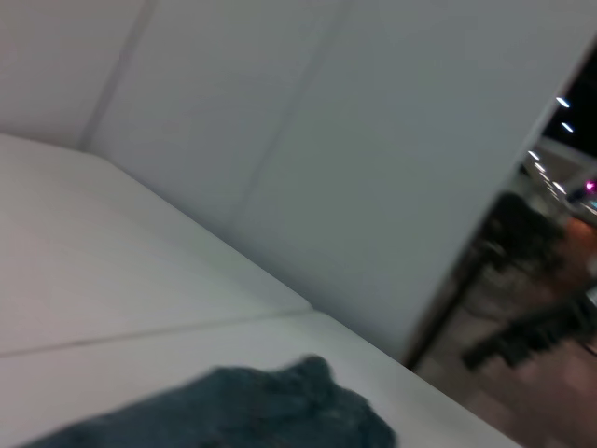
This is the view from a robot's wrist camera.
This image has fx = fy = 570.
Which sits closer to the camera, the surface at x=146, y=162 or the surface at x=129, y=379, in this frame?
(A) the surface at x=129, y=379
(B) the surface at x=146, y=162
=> A
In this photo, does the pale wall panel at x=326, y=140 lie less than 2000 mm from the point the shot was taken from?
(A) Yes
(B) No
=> A
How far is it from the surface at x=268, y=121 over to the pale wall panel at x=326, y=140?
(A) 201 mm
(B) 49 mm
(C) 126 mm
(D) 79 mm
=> C
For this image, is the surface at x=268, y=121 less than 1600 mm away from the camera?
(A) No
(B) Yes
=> B
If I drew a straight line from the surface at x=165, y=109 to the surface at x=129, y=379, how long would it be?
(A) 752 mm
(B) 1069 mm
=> A
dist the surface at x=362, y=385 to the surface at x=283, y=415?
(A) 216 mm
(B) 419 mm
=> A
